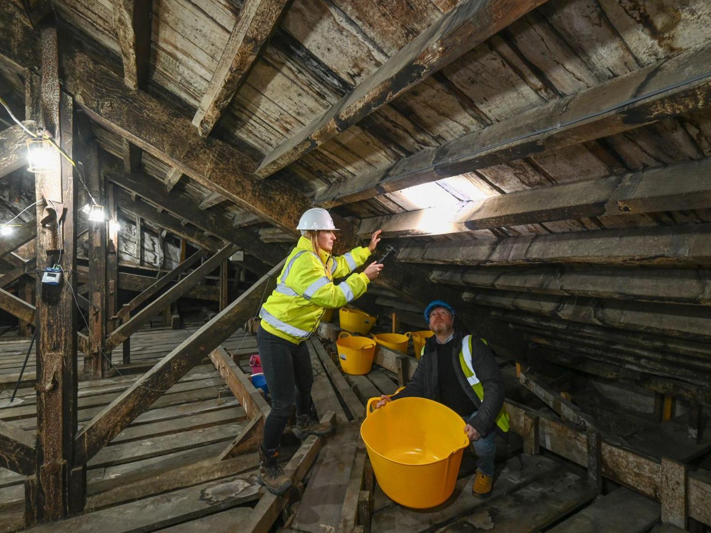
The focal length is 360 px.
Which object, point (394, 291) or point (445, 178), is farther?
point (394, 291)

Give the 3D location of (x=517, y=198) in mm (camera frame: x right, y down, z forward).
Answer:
(926, -395, 2192)

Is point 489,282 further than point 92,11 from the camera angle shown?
Yes

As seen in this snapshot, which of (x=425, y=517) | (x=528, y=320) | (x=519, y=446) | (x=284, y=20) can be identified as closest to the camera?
(x=284, y=20)

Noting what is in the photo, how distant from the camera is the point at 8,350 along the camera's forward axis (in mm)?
5702

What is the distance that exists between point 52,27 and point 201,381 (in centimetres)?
388

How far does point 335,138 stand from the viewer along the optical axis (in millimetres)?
2336

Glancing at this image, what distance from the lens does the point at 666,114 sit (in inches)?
48.7

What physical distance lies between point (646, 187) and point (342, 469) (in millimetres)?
2406

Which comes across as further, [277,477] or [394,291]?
[394,291]

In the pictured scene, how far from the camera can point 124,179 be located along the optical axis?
15.3ft

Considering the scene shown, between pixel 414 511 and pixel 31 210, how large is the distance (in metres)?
10.1

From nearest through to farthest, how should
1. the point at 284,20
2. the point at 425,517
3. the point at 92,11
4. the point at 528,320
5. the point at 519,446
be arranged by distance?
the point at 284,20 → the point at 92,11 → the point at 425,517 → the point at 519,446 → the point at 528,320

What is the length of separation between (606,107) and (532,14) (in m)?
0.41

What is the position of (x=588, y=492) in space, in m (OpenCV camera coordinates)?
(1.61, 1.59, 2.69)

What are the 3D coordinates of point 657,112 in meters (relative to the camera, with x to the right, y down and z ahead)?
(0.96, -0.49, 1.24)

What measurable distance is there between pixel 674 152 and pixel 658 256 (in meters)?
0.62

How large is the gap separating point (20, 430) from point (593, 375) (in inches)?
263

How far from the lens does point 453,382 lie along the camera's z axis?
10.2 feet

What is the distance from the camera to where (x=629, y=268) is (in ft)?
8.23

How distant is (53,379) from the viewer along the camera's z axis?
6.69ft

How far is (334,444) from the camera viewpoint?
9.47ft

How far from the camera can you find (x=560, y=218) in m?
2.02
